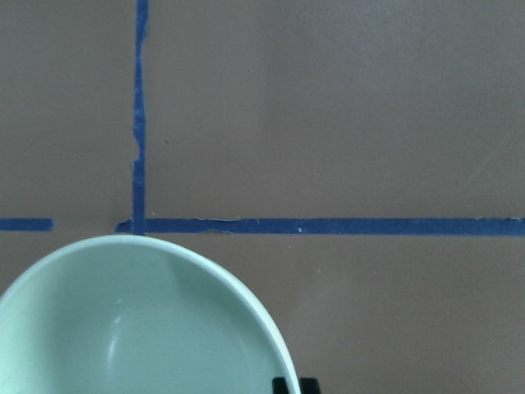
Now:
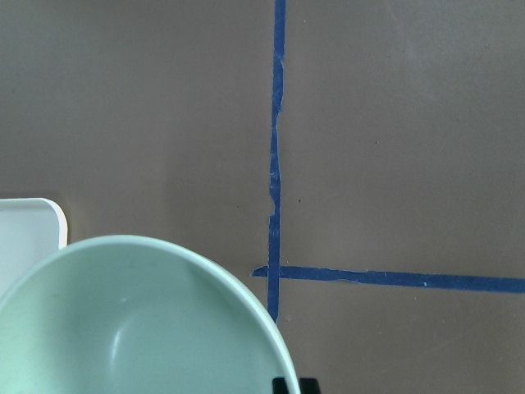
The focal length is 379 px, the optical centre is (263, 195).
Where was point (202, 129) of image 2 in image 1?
[57, 62]
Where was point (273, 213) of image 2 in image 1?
[137, 158]
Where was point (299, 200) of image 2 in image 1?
[165, 141]
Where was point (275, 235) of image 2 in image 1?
[139, 184]
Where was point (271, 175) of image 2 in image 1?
[135, 112]
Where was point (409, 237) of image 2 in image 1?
[284, 178]
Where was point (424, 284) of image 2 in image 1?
[299, 230]
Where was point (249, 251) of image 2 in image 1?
[111, 203]
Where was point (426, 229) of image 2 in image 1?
[302, 168]
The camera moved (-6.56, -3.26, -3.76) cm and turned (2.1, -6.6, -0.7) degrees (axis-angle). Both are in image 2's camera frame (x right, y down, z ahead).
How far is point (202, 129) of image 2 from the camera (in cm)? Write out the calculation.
In image 1: (57, 62)
Lens distortion: small
Without the rotation = (57, 62) rotated by (-2.1, 6.6, 0.7) degrees = (114, 82)
Parallax in x = 114 - 202 = -88 px
Pixels from centre = 114 - 263 = -149 px
Depth = (focal length * move right - pixels from centre * move ahead) / parallax = (379 * (-6.56) - (-149) * (-3.76)) / (-88) = (-2486.24 - 560.24) / (-88) = -3046.48 / (-88) = 34.6 cm
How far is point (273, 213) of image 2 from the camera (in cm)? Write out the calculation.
In image 1: (137, 158)
Lens distortion: small
Without the rotation = (137, 158) rotated by (-2.1, 6.6, 0.7) degrees = (185, 172)
Parallax in x = 185 - 273 = -88 px
Pixels from centre = 185 - 263 = -78 px
Depth = (focal length * move right - pixels from centre * move ahead) / parallax = (379 * (-6.56) - (-78) * (-3.76)) / (-88) = (-2486.24 - 293.28) / (-88) = -2779.52 / (-88) = 31.6 cm
